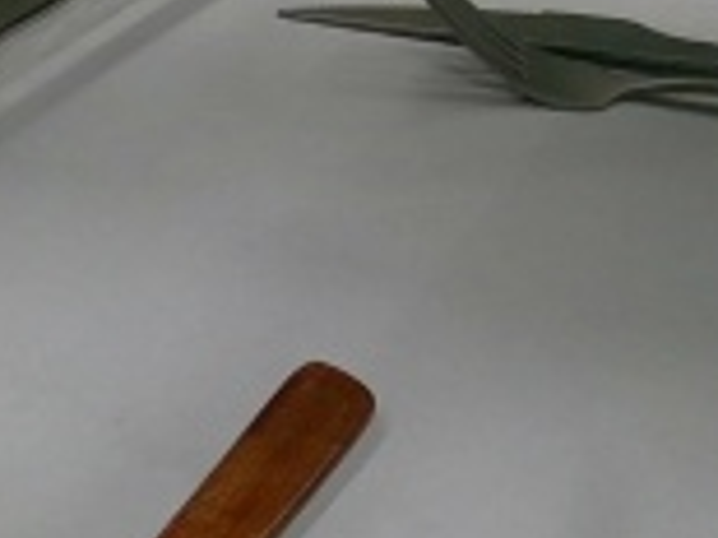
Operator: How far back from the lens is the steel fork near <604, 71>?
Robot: I'd say 266 millimetres.
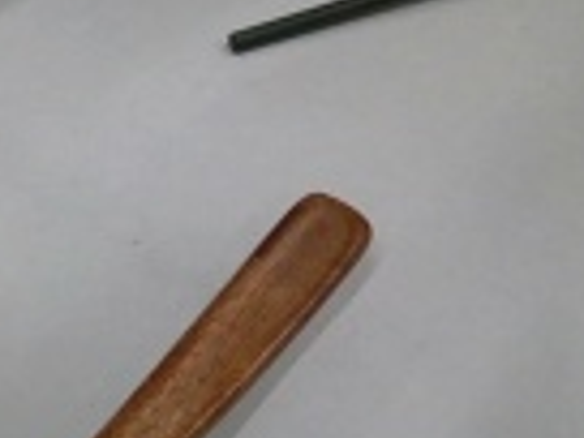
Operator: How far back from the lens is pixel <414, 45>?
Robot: I'd say 222 millimetres.
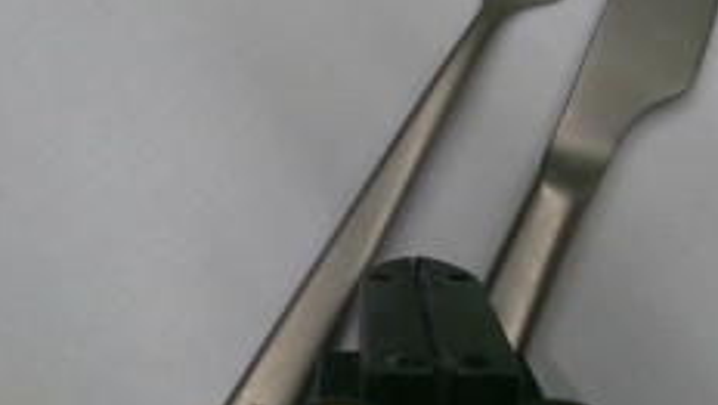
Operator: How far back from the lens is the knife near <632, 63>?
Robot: I'd say 133 millimetres.
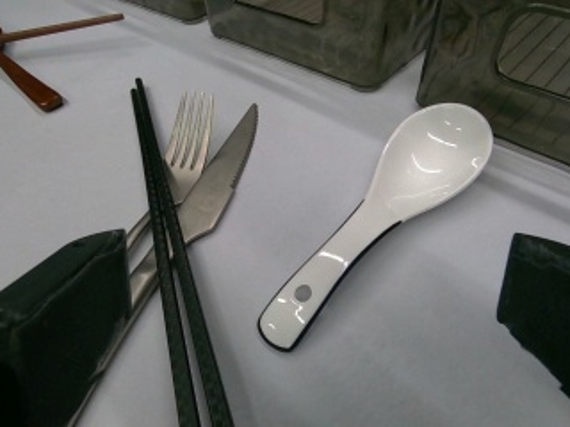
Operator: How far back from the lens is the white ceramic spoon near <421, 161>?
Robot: I'd say 172 millimetres.
